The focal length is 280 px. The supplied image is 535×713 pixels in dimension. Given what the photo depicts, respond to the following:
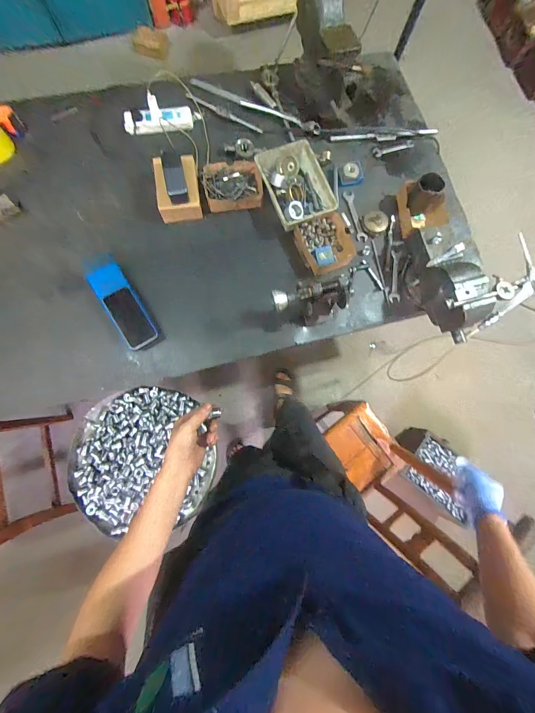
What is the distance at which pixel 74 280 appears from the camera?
1064 millimetres

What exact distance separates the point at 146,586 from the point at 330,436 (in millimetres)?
755

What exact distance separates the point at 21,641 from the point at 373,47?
2681mm

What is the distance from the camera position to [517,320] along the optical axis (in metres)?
1.512

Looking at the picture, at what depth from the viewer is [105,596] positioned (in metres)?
0.333

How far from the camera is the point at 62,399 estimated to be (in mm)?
1165

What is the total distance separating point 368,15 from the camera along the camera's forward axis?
3.682ft

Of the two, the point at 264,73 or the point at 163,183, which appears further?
the point at 264,73

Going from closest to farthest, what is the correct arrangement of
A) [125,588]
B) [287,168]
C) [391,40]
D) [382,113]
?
1. [125,588]
2. [287,168]
3. [382,113]
4. [391,40]

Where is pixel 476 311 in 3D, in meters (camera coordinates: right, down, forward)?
(0.542, -0.117, 0.719)

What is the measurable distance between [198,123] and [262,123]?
0.694ft

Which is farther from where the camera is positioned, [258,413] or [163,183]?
[258,413]

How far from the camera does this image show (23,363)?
3.176 ft

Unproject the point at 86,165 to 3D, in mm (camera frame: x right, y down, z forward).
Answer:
(-582, -614, 893)

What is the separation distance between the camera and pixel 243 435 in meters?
1.354

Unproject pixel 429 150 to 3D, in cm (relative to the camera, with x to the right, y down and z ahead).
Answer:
(55.0, -70.1, 94.6)

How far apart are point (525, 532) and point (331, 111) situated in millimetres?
1344

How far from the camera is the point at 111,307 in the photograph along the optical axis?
0.764 metres

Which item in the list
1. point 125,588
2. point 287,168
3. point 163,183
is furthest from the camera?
point 287,168

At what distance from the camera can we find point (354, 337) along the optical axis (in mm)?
1442

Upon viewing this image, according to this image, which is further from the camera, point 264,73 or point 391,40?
point 391,40

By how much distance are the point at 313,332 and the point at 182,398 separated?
421mm

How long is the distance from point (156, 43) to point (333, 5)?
1666mm
